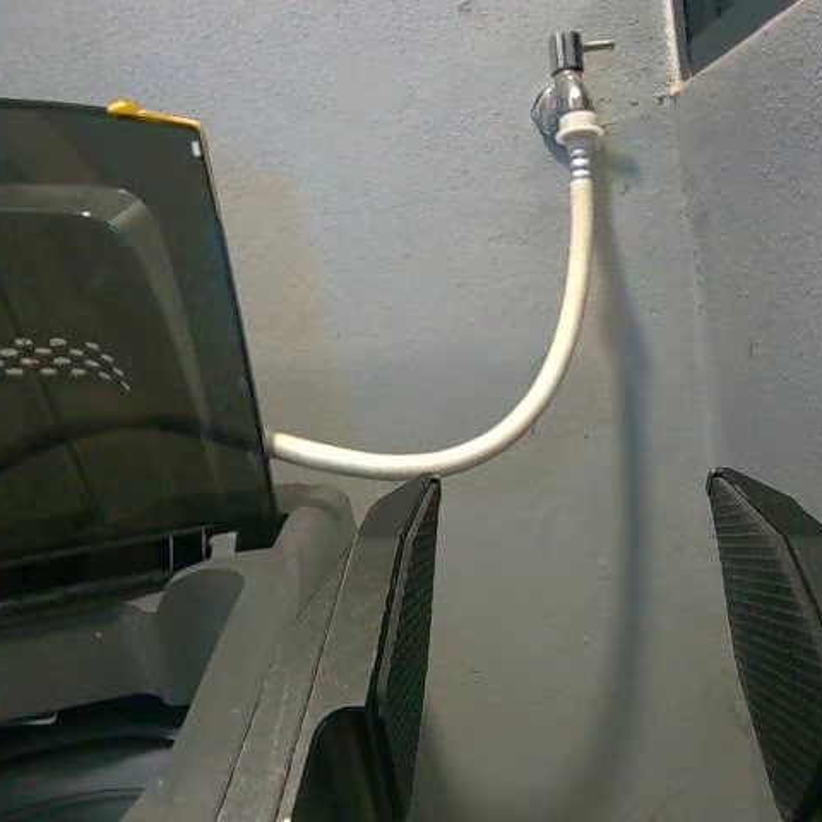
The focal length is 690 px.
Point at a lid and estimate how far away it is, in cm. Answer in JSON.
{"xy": [108, 432], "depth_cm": 45.2}
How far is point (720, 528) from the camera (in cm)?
11.0
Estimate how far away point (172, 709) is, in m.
0.465
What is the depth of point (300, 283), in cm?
57.2
